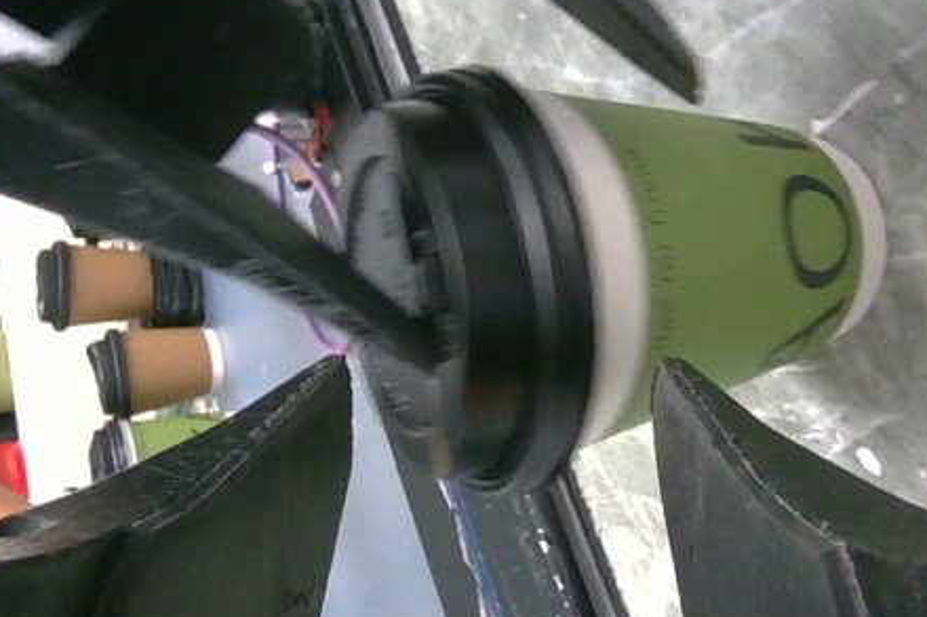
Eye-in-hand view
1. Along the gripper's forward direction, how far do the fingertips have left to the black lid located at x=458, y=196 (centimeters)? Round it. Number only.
2
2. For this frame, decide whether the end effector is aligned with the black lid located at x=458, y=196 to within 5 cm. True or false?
True
